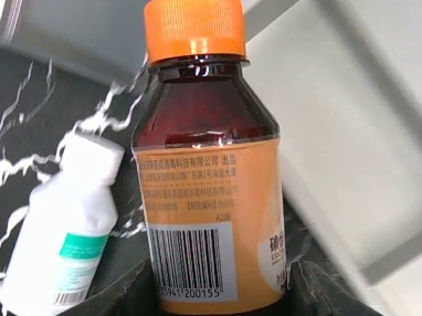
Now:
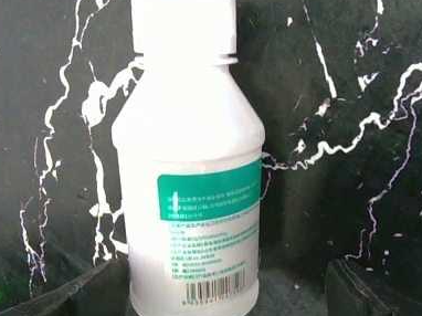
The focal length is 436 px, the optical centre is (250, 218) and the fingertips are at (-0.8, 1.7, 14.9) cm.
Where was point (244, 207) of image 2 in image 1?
[96, 256]
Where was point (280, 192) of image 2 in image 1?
[112, 249]
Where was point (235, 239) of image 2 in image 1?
[88, 272]
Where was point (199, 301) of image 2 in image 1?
[59, 304]
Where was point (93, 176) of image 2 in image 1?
out of view
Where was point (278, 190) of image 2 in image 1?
[112, 248]
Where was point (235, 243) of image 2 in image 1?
[87, 274]
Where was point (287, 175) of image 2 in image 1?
[118, 240]
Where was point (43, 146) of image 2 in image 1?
out of view
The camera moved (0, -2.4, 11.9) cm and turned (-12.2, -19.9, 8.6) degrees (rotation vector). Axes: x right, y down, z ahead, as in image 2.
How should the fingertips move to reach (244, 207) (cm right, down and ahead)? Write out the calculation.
In image 1: (96, 256)
Lens distortion: too large to triangulate
Estimated depth ≈ 12.8 cm
Right of the camera = (x − centre x) × depth ÷ focal length = (244 − 250) × 12.8 ÷ 436 = -0.2 cm
Down from the camera = (y − centre y) × depth ÷ focal length = (207 − 218) × 12.8 ÷ 436 = -0.3 cm
From the fingertips = (right, down, depth) − fingertips = (-0.2, -0.3, 12.8) − (-0.8, 1.7, 14.9) = (0.6, -2.0, -2.1) cm
Between the fingers? no
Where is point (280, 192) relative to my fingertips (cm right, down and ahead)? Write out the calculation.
In image 1: (112, 249)
Lens distortion: small
Without the rotation = (112, 249) rotated by (12.2, 19.9, -8.6) degrees = (267, 164)
Disparity in y = 164 − 192 = -28 px
Pixels from centre = 164 − 218 = -54 px
Depth = (focal length × move down − pixels from centre × move ahead) ÷ disparity = (436 × (-2.4) − (-54) × 11.9) ÷ (-28) = (-1046.4 − (-642.6)) ÷ (-28) = -403.8 ÷ (-28) = 14.4 cm
Right of the camera = (x − centre x) × depth ÷ focal length = (280 − 250) × 14.4 ÷ 436 = 1.0 cm
Down from the camera = (y − centre y) × depth ÷ focal length = (192 − 218) × 14.4 ÷ 436 = -0.9 cm
From the fingertips = (right, down, depth) − fingertips = (1.0, -0.9, 14.4) − (-0.8, 1.7, 14.9) = (1.8, -2.6, -0.5) cm
Between the fingers? no
